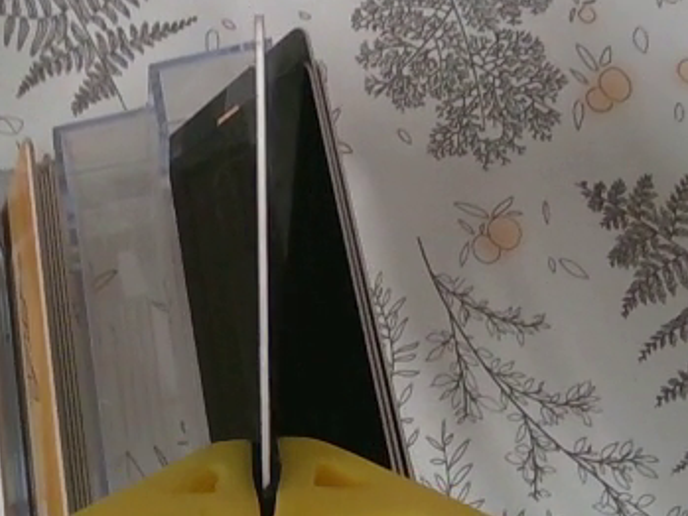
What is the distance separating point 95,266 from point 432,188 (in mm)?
117

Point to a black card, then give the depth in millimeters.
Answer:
(318, 288), 119 millimeters

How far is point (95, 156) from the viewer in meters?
0.153

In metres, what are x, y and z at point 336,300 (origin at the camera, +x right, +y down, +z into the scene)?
(-0.001, 0.006, 0.117)

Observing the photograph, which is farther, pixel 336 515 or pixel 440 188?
pixel 440 188

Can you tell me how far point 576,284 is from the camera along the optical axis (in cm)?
23.4

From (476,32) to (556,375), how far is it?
0.350 ft

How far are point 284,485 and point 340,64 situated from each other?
0.180 metres

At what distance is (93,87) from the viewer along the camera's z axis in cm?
23.2

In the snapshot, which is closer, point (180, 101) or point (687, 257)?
point (180, 101)

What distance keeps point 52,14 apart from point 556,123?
16.4cm

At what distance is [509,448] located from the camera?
0.225 m

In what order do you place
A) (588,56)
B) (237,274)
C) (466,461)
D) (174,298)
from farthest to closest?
(588,56)
(466,461)
(174,298)
(237,274)

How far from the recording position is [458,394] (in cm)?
22.6

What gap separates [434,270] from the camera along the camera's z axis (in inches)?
9.10

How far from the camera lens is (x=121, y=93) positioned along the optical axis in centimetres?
23.3

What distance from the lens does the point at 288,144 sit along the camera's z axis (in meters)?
0.122

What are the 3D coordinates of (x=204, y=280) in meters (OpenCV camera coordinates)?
(-0.026, 0.004, 0.141)
